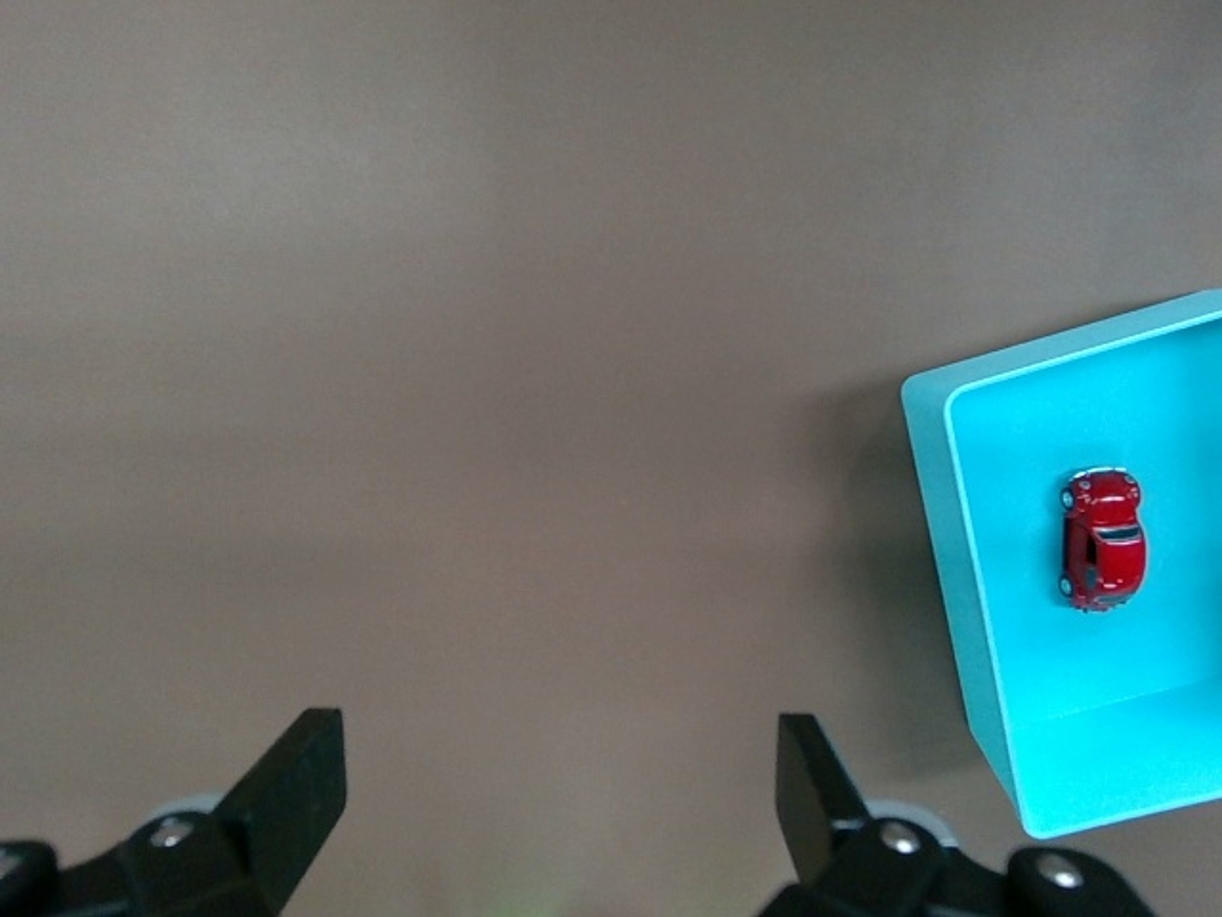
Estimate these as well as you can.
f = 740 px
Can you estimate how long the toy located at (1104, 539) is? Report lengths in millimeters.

Around 104 mm, longest side.

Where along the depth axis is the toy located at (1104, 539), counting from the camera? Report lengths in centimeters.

Estimated at 51.0 cm.

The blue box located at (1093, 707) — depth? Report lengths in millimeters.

I'd say 579 mm.

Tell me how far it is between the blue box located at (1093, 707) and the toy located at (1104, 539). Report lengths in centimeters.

I'd say 16.1 cm.

